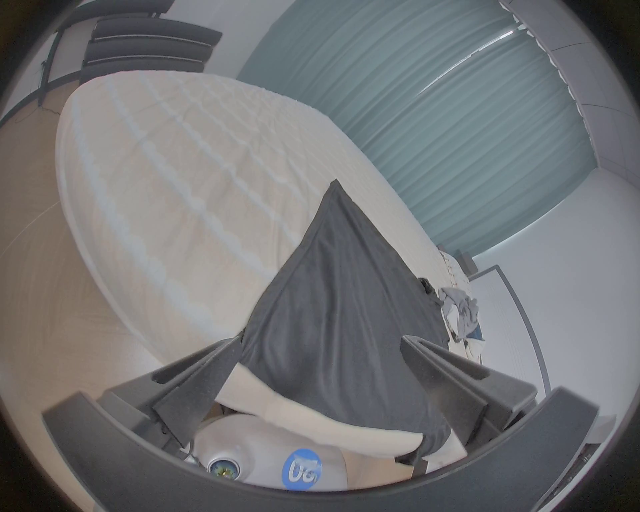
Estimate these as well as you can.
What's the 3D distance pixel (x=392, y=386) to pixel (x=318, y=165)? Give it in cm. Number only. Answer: 50.6
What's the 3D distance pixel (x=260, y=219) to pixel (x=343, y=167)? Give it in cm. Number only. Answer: 48.3
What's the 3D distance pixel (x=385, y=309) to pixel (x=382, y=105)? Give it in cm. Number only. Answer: 165.0
